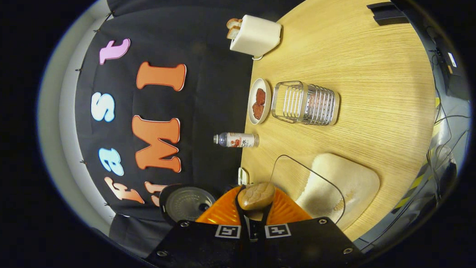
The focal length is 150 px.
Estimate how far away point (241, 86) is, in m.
0.815
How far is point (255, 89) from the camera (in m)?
0.656
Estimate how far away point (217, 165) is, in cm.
86.3
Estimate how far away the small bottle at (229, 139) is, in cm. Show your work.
Real span: about 18.5 cm
Endpoints: (213, 139), (258, 141)
Span in the image = sqrt((258 - 213)^2 + (141 - 139)^2) = 45 px
Depth = focal length * real span / span in the image = 150 * 18.5 / 45 = 61.7 cm
